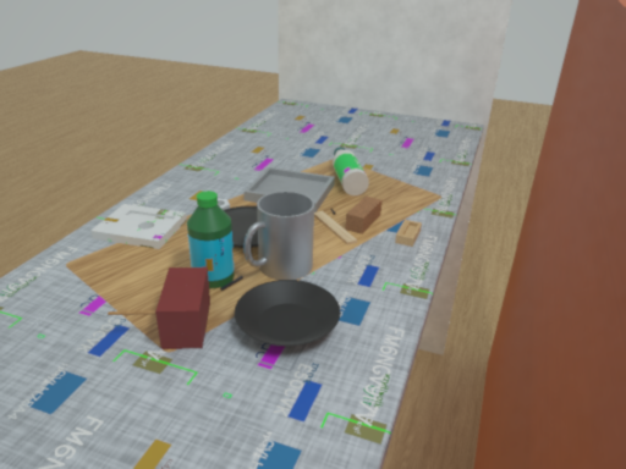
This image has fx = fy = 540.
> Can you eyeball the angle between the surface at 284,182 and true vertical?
89°
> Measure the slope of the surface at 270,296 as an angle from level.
35°
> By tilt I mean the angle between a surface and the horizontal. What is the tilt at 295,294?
34°
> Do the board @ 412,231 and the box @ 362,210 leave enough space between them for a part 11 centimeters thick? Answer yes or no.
no
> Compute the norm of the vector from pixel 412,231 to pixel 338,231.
13 centimeters
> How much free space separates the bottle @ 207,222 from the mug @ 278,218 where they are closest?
2 centimeters
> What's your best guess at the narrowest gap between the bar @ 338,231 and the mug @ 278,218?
8 centimeters
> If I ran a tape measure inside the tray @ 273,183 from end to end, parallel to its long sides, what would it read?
14 centimeters
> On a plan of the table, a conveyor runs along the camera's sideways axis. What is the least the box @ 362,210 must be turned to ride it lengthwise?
61°
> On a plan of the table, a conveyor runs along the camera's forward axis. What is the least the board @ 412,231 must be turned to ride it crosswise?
67°
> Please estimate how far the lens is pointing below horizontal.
30°
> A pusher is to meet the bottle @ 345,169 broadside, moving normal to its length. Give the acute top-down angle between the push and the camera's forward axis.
81°
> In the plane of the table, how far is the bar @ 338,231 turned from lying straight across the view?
61°
